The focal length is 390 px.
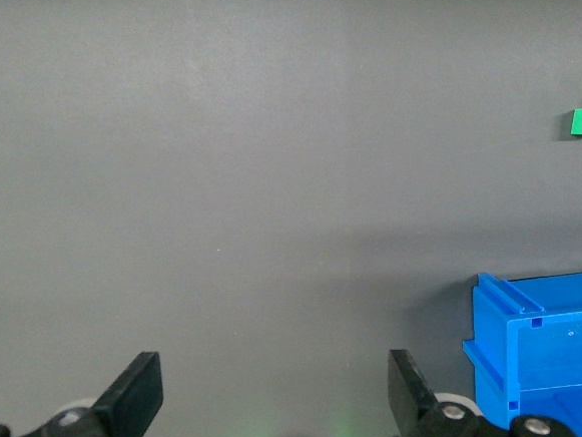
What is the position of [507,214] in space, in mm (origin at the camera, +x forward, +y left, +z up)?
(574, -326, 5)

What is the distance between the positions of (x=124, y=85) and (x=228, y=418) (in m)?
0.564

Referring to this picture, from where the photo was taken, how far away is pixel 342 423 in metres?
0.664

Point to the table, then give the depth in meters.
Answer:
(274, 387), 0.653 meters

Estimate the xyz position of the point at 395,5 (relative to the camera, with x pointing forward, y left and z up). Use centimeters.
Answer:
(52.0, -13.9, 28.4)

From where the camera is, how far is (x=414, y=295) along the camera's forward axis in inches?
23.91

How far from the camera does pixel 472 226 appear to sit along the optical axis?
58.0 centimetres

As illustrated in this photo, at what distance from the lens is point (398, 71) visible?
0.538 m

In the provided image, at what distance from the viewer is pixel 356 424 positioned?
0.663 m

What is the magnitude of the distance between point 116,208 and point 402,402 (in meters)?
0.565

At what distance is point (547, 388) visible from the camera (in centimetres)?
63.0

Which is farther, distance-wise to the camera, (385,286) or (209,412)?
(209,412)

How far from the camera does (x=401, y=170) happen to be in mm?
567

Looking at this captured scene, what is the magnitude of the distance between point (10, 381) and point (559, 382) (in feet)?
3.077

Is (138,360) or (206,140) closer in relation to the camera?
(138,360)

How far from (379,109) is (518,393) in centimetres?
41.6

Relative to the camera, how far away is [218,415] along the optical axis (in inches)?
26.39

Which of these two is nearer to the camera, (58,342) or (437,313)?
(437,313)
